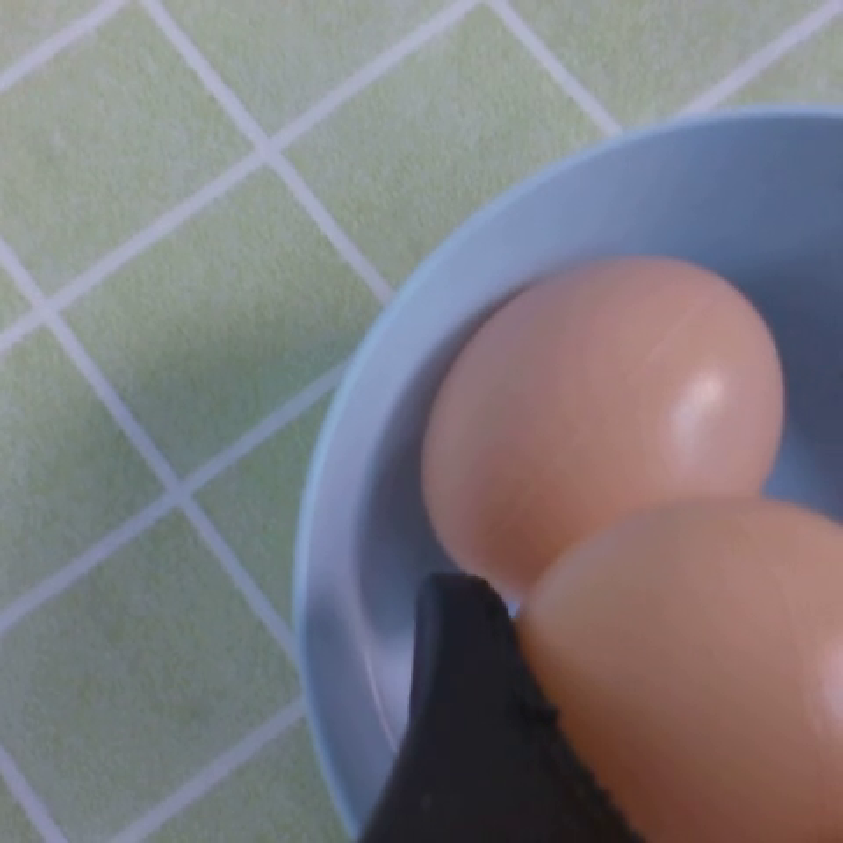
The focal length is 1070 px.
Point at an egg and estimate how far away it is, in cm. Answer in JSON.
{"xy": [619, 390], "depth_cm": 12.6}
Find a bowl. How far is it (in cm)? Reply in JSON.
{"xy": [734, 192], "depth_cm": 15.4}
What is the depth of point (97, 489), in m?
0.194
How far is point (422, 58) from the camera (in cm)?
20.9
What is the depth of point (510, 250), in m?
0.146
